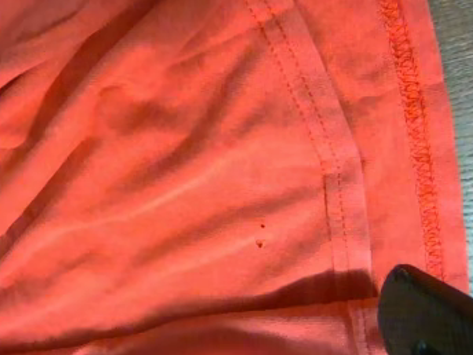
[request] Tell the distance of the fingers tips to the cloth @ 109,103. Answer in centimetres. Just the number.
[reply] 11.1
